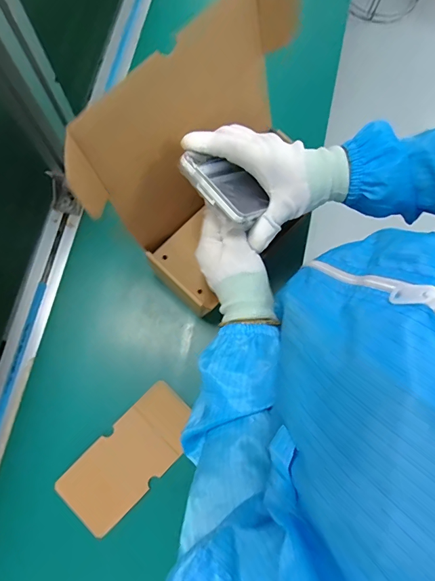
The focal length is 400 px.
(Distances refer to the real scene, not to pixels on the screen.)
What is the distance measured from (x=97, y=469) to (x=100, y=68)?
0.557m

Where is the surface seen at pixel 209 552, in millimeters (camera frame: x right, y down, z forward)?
(-5, 167, 254)

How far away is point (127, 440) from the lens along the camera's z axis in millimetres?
466

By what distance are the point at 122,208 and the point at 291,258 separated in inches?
9.83

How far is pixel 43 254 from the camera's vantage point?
0.525 metres

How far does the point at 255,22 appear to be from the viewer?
37.2 centimetres

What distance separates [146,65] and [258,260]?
0.630 ft

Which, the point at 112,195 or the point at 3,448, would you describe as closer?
the point at 112,195

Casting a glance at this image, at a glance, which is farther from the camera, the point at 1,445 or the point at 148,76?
the point at 1,445

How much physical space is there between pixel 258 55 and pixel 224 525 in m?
0.416

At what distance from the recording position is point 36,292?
1.687 feet

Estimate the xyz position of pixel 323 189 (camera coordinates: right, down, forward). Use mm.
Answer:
(98, -94, 368)

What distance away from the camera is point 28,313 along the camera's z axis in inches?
19.95

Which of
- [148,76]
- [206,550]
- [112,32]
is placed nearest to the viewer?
[206,550]

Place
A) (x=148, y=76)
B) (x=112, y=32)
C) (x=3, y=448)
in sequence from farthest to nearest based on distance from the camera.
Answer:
(x=112, y=32) > (x=3, y=448) > (x=148, y=76)

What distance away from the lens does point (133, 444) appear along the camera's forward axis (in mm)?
466

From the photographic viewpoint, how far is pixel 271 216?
0.364m

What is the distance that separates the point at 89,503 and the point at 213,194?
371 millimetres

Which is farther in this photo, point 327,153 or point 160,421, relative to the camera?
point 160,421

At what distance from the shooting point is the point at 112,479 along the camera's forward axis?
45.6cm

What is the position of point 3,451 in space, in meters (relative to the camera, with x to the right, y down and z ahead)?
(-0.254, 0.190, 0.470)

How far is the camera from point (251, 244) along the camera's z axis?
1.197ft

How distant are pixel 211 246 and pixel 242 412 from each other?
0.153 m
